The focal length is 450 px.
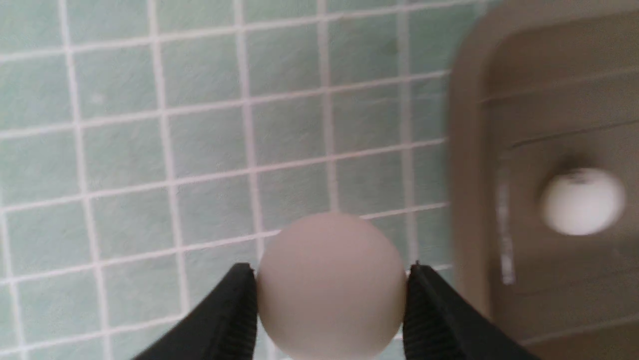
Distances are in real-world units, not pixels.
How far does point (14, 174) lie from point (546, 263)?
0.324 m

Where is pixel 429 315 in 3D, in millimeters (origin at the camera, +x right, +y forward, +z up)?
(23, 96, -27)

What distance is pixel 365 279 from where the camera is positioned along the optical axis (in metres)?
0.110

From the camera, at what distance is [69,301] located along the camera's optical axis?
26.3 centimetres

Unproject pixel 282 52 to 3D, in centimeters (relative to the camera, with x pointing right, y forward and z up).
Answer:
(-2.3, 26.3, 7.8)

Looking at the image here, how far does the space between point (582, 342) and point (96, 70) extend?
340 mm

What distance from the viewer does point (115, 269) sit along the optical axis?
26.5cm

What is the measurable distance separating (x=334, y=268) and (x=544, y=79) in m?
0.226

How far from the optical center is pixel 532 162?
282 mm

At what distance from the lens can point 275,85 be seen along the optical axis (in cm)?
26.5

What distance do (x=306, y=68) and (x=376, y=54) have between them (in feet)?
0.138

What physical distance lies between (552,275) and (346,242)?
23.1 cm

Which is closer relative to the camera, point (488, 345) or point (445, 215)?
point (488, 345)

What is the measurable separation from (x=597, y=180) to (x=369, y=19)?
164mm

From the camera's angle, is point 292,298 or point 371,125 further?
point 371,125

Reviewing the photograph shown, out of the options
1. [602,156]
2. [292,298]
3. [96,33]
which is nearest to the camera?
[292,298]

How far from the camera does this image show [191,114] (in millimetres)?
262

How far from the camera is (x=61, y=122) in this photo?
0.256m

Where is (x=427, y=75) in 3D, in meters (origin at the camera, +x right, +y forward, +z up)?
(0.063, 0.271, 0.066)

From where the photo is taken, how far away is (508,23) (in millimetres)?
202

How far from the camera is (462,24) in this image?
0.270m

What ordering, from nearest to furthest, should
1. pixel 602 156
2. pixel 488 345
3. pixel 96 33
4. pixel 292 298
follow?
pixel 488 345 → pixel 292 298 → pixel 96 33 → pixel 602 156

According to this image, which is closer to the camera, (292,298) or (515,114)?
(292,298)
